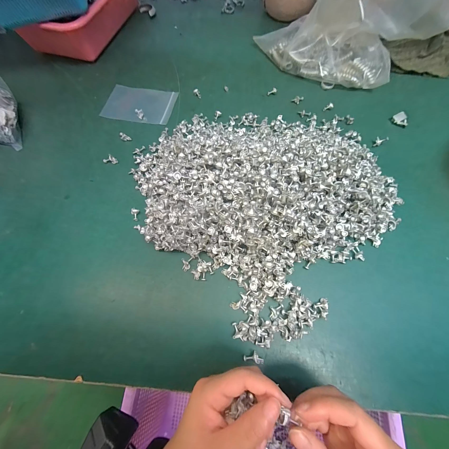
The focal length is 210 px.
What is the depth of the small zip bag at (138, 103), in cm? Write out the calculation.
Endpoints: (107, 101), (173, 109)
Physical size ≈ 11.7 cm
Size in pixels = sqrt((173 - 107)^2 + (109 - 101)^2) = 66 px
Distance from the camera = focal length * physical size / size in pixels = 210 * 11.7 / 66 = 37.2 cm
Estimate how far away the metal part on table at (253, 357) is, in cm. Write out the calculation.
Endpoints: (243, 356), (264, 361)
Physical size ≈ 2.2 cm
Size in pixels = sqrt((264 - 243)^2 + (361 - 356)^2) = 22 px
Distance from the camera = focal length * physical size / size in pixels = 210 * 2.2 / 22 = 21.0 cm
